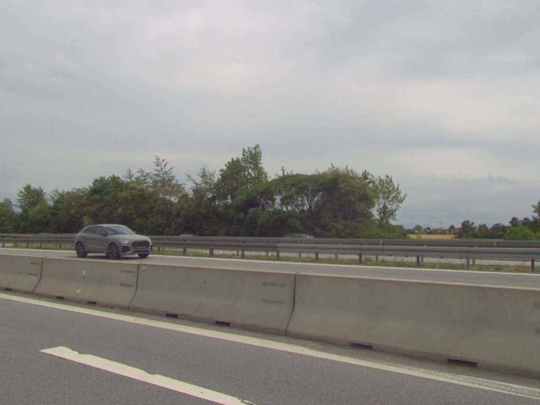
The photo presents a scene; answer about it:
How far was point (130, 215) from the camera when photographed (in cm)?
7521

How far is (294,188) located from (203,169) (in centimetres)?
2268

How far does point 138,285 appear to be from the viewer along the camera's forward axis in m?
9.26

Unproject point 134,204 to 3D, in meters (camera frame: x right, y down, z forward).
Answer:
(-20.04, 0.19, 77.22)

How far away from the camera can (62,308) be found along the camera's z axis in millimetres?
9552

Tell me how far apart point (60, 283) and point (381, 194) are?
1968 inches

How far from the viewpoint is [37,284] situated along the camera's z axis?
37.5ft

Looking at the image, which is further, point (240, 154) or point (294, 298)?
point (240, 154)

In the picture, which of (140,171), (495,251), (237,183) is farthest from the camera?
(140,171)

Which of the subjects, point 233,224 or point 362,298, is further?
point 233,224

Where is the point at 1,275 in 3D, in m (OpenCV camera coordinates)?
(-6.54, 1.73, 12.59)

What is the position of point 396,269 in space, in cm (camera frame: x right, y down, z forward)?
(426, 220, 1793)

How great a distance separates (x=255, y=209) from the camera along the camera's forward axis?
187 ft

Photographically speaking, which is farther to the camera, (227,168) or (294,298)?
(227,168)

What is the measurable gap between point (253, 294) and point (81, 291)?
444 centimetres

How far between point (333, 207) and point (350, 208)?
1.69 meters

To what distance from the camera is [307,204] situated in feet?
189

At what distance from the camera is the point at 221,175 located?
66.0 meters

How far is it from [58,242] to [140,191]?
53740mm

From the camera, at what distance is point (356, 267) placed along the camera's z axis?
749 inches

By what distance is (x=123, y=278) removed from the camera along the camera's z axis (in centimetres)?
951

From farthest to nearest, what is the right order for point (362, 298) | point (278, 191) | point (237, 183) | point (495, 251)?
point (237, 183) > point (278, 191) > point (495, 251) > point (362, 298)

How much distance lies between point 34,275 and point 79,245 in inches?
547
